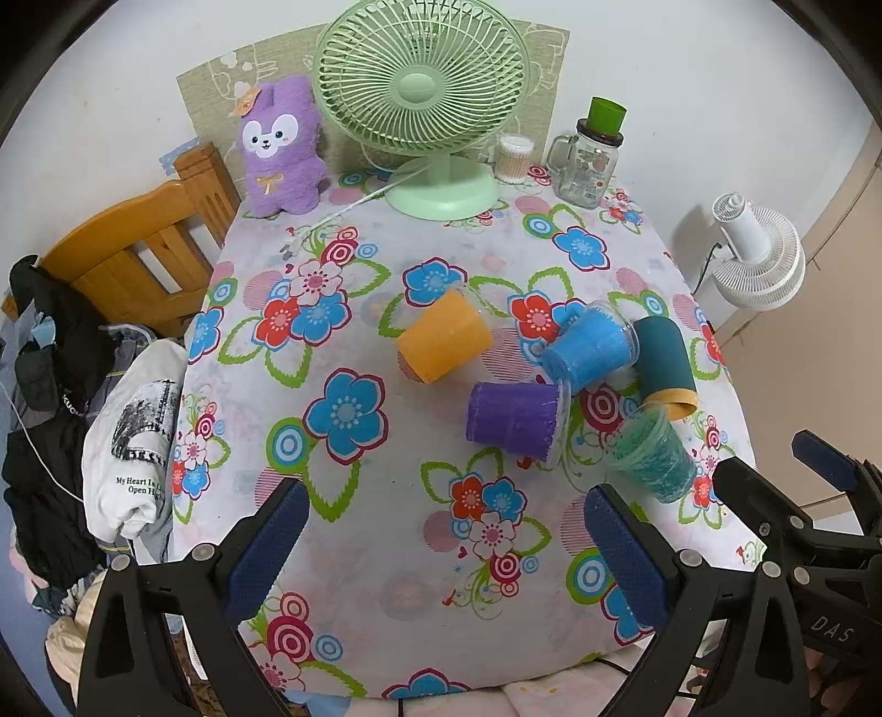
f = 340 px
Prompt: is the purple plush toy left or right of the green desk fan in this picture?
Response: left

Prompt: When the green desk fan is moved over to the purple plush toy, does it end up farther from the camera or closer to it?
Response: farther

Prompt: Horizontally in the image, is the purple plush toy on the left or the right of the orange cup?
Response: left

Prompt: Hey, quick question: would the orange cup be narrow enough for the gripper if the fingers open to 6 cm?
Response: no

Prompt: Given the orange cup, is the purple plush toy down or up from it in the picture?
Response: up

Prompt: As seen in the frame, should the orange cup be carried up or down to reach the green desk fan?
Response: up

